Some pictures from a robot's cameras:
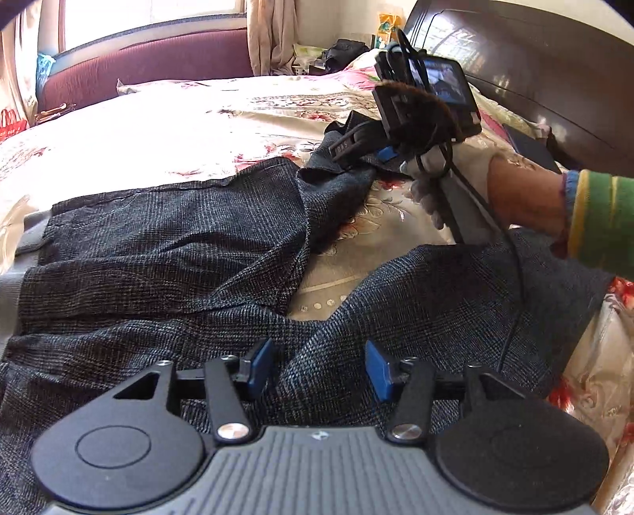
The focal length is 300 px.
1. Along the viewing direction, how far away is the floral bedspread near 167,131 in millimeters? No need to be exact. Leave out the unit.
455
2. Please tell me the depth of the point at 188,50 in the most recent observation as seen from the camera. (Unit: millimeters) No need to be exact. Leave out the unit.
1387
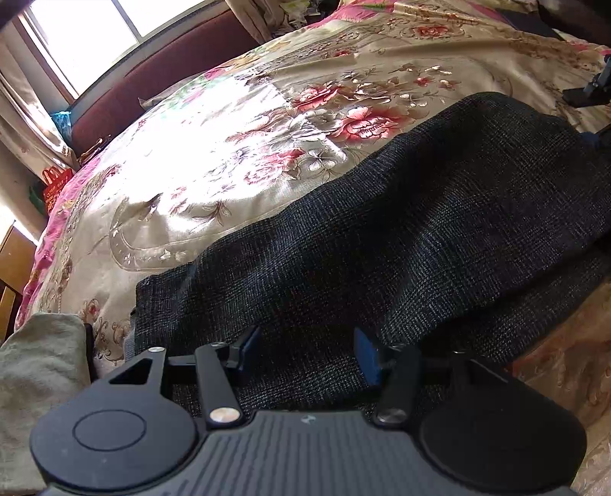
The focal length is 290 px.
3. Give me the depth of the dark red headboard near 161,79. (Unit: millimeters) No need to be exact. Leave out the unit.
1506
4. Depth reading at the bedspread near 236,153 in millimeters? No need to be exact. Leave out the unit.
372
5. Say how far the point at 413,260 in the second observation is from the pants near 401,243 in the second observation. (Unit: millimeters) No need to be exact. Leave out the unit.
15
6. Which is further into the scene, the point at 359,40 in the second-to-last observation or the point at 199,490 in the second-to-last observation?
point at 359,40 in the second-to-last observation
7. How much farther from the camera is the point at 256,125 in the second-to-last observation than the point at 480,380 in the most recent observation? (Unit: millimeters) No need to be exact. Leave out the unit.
415
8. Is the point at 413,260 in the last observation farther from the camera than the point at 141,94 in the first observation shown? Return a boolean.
false
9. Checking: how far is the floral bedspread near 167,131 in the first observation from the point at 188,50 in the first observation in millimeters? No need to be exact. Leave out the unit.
1646
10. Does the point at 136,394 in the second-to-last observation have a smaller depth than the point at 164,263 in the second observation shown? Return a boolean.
true
